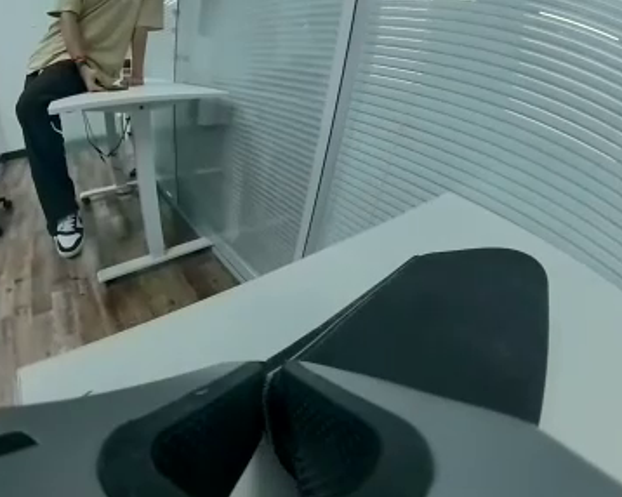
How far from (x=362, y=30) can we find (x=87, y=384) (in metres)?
0.761

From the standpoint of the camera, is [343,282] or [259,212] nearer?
[343,282]

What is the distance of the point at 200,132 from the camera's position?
45.00 inches

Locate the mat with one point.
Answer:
(452, 322)

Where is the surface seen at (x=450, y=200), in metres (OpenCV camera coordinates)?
(0.262, -0.086, 0.463)

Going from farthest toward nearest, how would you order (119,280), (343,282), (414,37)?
(119,280) > (414,37) > (343,282)

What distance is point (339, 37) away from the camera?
1.727 feet

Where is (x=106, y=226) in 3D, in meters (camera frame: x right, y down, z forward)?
(-1.258, -0.121, 1.341)

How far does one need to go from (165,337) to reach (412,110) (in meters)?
0.606

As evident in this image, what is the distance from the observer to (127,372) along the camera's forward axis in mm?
115

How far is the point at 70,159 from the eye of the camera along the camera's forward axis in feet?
6.664

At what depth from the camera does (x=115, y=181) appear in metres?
1.633

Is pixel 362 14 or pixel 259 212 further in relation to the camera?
pixel 259 212

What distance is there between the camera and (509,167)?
16.85 inches

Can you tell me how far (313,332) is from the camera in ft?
0.530

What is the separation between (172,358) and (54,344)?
3.676 feet

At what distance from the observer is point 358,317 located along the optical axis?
174 mm

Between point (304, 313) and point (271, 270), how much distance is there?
90.7 cm
